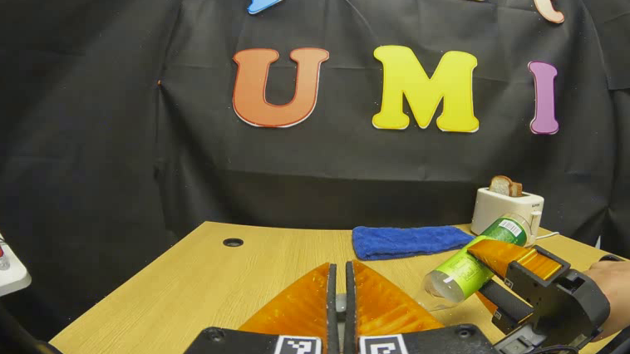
Q1. Range to the white toaster at (507, 208) (millimeters)? Number only.
A1. 523

Q2. Find the depth of the wooden table at (205, 274). Report lengths in millimeters. Number only.
A2. 463

Q3. How far away from the viewer does the folded blue cloth at (409, 239) sit (millimeters)? Number only.
A3. 604

